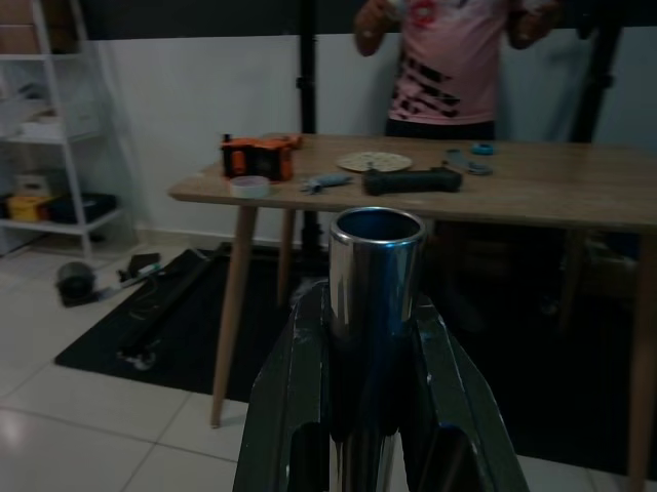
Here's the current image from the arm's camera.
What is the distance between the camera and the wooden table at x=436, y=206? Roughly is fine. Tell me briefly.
Roughly 77 cm from the viewpoint.
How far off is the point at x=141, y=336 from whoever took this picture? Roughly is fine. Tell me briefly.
That's 123 cm.
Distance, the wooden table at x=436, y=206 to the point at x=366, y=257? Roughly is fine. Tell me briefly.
About 73 cm.
